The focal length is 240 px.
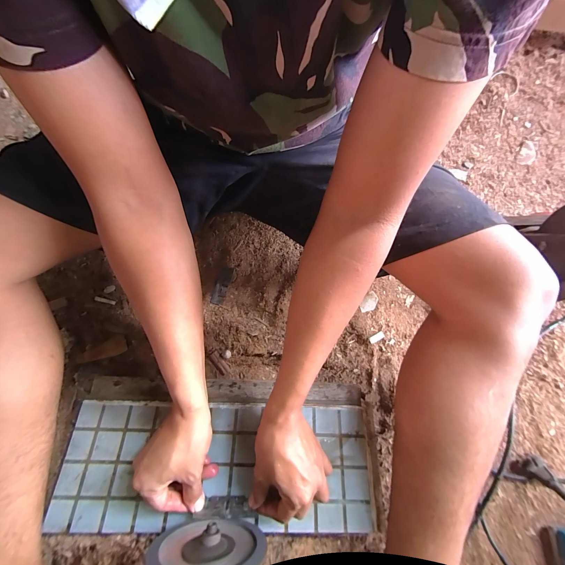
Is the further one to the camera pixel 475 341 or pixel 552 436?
pixel 552 436

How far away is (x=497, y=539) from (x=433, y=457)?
0.795 feet

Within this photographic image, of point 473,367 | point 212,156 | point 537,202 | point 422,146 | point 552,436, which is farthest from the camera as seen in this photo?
point 537,202

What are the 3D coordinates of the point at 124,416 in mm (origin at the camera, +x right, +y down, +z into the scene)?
(-246, 208, 376)

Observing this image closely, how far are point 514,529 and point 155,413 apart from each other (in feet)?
1.892

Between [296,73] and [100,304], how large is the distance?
1.623 ft

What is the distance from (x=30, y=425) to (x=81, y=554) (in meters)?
0.202

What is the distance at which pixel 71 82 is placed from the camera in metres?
0.175

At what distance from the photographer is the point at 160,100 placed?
23.4 cm

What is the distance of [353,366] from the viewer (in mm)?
455

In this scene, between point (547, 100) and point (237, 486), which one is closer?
point (237, 486)

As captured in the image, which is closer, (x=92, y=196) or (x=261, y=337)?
(x=92, y=196)

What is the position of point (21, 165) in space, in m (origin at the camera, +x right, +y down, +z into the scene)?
(-0.319, -0.143, 0.296)

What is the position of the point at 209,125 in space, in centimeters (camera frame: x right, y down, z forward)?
(-7.6, -16.3, 25.2)

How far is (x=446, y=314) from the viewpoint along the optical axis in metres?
0.304

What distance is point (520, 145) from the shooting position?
0.686 meters

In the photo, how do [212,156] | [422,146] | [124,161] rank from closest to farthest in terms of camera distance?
[422,146]
[124,161]
[212,156]

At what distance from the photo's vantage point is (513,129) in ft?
2.313

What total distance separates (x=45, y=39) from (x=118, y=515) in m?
0.501

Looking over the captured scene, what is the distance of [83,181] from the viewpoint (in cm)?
23.1

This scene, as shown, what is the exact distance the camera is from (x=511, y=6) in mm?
129

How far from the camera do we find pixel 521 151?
26.70 inches

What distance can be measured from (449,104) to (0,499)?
0.580 meters
